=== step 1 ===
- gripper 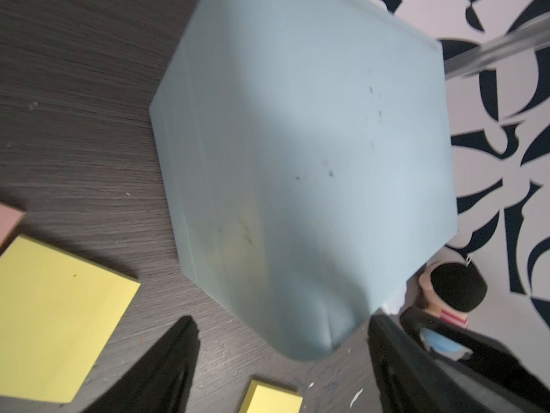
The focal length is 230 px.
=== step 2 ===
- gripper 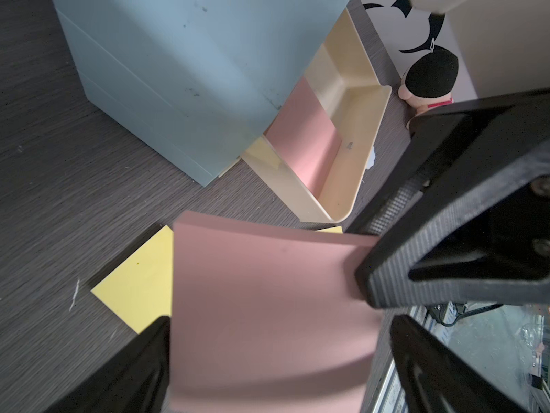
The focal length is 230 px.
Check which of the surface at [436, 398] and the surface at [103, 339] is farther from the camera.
the surface at [103, 339]
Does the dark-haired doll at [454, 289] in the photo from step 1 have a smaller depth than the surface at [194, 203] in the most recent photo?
no
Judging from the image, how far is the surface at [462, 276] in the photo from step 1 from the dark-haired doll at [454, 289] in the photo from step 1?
0.030 meters
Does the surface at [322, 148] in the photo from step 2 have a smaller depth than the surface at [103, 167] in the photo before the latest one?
no
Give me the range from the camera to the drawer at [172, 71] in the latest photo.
0.126 meters
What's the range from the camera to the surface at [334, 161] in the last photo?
0.230 meters
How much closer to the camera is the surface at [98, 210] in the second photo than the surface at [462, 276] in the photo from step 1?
0.237 meters
